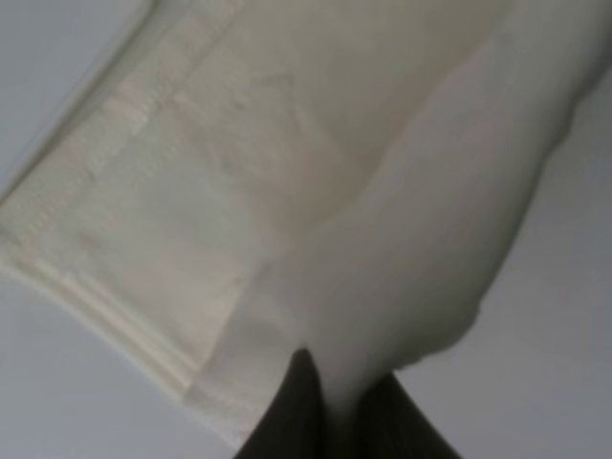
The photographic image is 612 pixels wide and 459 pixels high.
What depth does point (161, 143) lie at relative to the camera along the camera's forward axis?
181mm

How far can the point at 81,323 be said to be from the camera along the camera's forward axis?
177mm

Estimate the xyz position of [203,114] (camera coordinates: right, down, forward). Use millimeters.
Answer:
(-34, -37, 183)

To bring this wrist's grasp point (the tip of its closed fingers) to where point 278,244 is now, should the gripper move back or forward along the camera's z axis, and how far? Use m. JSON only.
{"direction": "forward", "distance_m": 0.062}

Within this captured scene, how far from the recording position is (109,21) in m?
0.179

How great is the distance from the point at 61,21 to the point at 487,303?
6.41 inches

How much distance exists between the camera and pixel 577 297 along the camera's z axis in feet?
0.670

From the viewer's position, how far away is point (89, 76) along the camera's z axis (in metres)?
0.179

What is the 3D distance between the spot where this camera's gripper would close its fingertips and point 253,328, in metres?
0.061

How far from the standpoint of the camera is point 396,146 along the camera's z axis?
0.629 ft

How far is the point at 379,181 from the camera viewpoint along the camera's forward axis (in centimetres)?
18.9

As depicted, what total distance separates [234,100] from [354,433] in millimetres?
120

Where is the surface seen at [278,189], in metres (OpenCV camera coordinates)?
(-0.011, -0.014, 0.186)

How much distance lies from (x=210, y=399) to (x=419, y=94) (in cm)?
12.0

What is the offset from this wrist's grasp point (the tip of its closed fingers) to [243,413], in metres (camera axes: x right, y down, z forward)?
(-0.024, 0.025, 0.055)

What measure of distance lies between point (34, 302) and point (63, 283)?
0.010 metres

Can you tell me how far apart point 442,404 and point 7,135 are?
0.528 ft

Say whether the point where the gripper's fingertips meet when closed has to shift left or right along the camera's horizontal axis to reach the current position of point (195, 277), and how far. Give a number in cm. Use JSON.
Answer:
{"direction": "left", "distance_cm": 4.0}

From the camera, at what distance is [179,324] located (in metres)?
0.180

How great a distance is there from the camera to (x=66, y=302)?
0.578 ft

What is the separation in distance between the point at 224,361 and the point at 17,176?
83mm

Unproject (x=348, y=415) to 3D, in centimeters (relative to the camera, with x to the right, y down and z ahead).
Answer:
(0.6, 3.1, 9.8)
